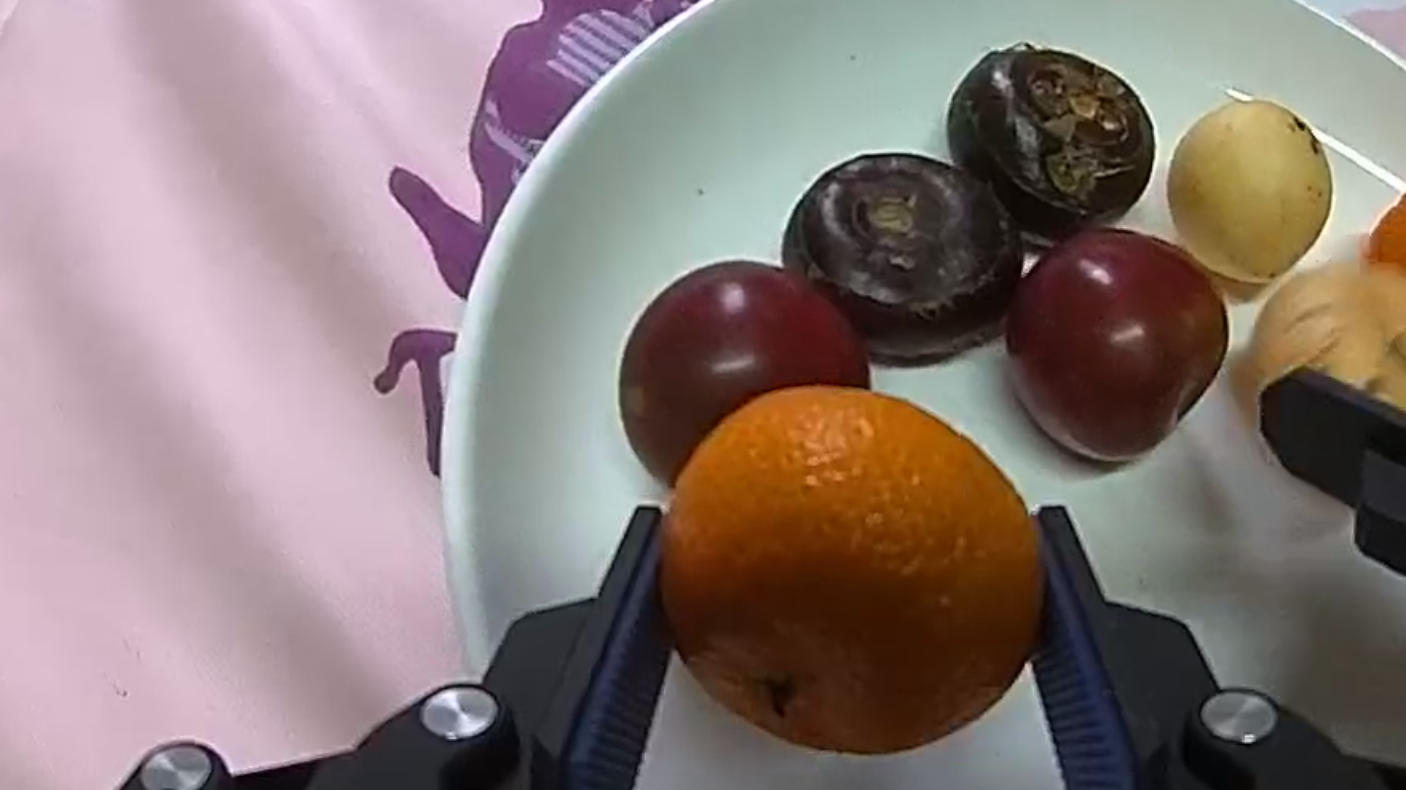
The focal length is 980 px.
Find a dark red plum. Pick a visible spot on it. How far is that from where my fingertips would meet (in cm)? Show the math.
Where the fingertips would meet: pixel (844, 535), depth ≈ 13.1 cm
Dark red plum: pixel (744, 361), depth ≈ 14.1 cm
Forward = object depth - fingertip depth = 14.1 - 13.1 = 1.0 cm
Right of the fingertips ≈ -1.4 cm
Down from the fingertips ≈ -2.3 cm
Distance = √(forward² + right² + down²) = √(1.0² + (-1.4)² + (-2.3)²) = 2.9 cm
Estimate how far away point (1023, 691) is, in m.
0.153
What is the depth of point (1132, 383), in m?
0.159
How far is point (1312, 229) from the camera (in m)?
0.189
